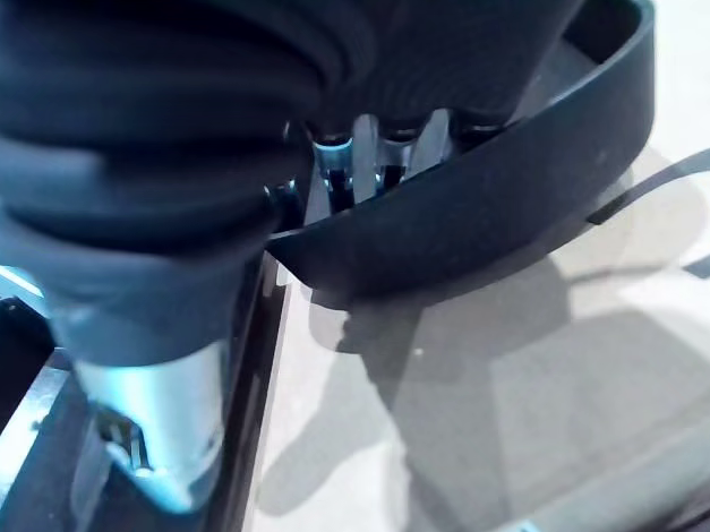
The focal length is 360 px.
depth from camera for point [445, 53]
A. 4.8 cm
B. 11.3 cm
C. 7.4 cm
C
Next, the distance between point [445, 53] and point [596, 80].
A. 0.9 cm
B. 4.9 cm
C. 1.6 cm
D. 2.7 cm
B
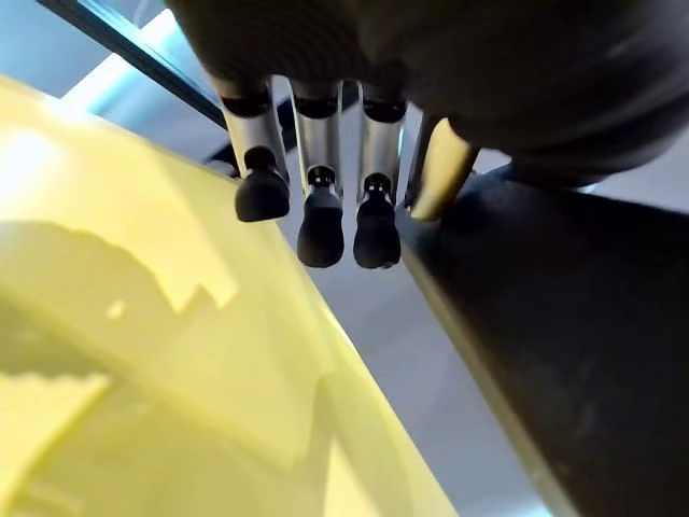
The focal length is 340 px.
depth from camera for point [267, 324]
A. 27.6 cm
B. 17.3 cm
A
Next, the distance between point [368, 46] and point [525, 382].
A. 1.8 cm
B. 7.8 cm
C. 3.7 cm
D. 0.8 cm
B
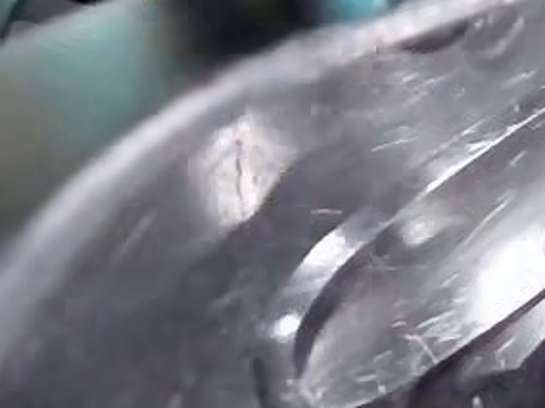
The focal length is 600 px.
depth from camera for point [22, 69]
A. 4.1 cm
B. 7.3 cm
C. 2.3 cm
B
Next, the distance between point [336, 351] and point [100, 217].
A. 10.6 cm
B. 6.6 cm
B
